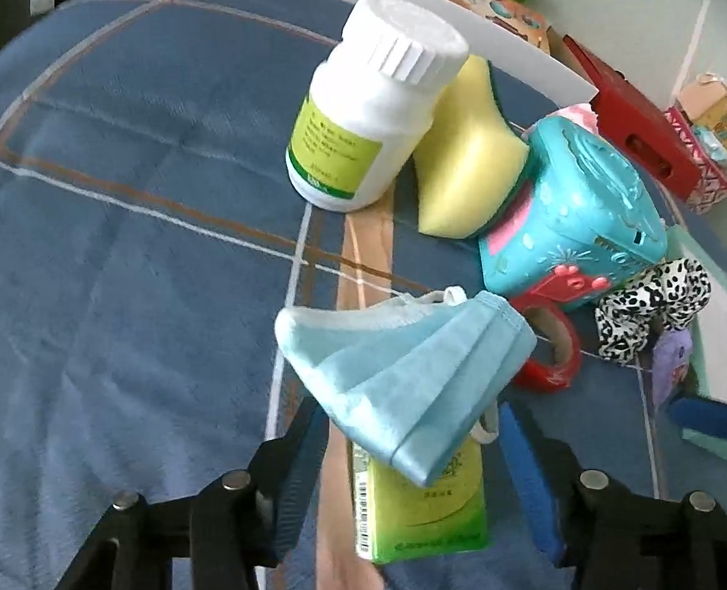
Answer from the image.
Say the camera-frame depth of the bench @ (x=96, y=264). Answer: 5.3 inches
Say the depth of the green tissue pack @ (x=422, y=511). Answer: 4.5 inches
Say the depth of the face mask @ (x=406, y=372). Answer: 4.4 inches
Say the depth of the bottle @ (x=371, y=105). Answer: 5.5 inches
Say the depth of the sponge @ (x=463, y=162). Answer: 6.4 inches
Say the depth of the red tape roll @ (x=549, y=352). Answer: 7.8 inches
